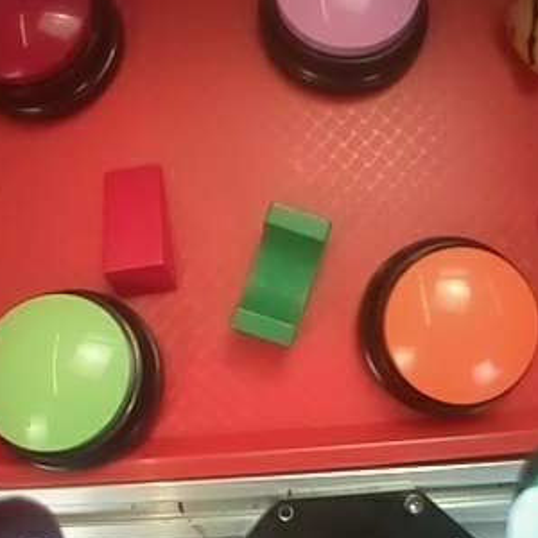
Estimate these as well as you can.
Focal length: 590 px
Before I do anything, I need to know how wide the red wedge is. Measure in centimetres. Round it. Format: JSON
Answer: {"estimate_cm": 3}
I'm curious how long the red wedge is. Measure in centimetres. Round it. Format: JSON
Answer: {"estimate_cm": 6}
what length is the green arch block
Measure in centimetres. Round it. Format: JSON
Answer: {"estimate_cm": 6}
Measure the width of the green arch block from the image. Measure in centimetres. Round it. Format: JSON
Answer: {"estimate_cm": 3}
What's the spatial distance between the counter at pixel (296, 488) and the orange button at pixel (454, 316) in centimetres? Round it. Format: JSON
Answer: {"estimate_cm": 12}
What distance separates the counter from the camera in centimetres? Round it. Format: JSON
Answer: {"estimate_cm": 30}
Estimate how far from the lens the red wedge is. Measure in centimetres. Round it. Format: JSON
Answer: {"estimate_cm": 29}
